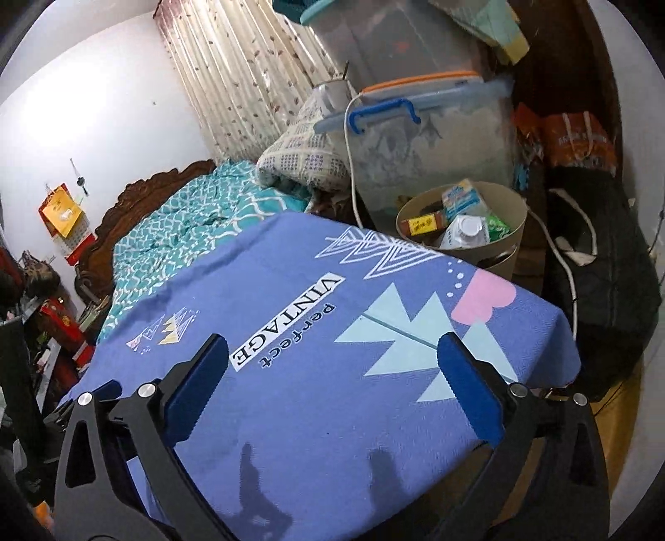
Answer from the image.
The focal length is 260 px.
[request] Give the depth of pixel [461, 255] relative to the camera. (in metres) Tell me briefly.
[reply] The distance between the lens and pixel [461, 255] is 0.295 metres.
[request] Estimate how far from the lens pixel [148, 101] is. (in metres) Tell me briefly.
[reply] From where the picture was taken, pixel [148, 101] is about 1.595 metres away.
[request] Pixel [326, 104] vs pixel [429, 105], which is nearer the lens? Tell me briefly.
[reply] In the depth comparison of pixel [326, 104] and pixel [429, 105], the closer one is pixel [429, 105].
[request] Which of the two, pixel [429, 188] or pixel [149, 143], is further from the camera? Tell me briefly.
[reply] Between pixel [429, 188] and pixel [149, 143], the one lying at greater depth is pixel [149, 143].
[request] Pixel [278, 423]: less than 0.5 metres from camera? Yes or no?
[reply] Yes.
